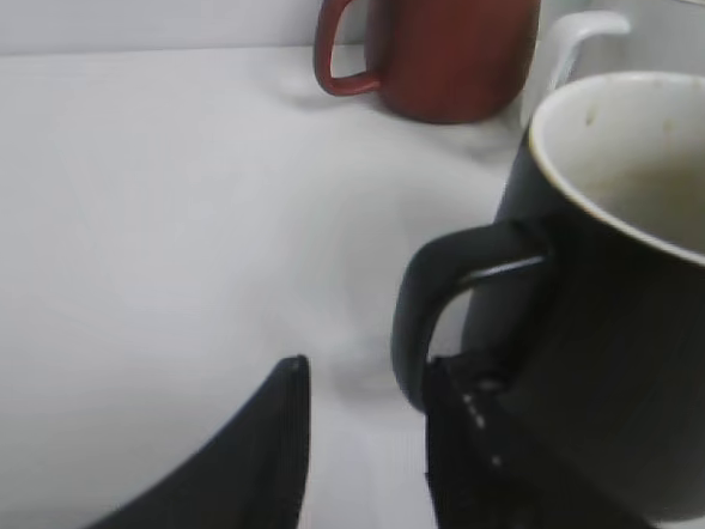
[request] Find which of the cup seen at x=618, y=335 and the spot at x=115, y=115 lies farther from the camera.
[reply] The spot at x=115, y=115
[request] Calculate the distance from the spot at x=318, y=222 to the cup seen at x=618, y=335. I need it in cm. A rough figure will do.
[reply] Roughly 14 cm
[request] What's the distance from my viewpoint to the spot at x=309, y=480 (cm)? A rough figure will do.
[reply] Roughly 16 cm
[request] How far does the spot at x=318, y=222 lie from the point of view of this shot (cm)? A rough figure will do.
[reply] Roughly 24 cm
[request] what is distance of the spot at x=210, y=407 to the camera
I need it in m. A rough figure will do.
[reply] Roughly 0.18 m
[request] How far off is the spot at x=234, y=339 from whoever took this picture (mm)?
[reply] Roughly 199 mm
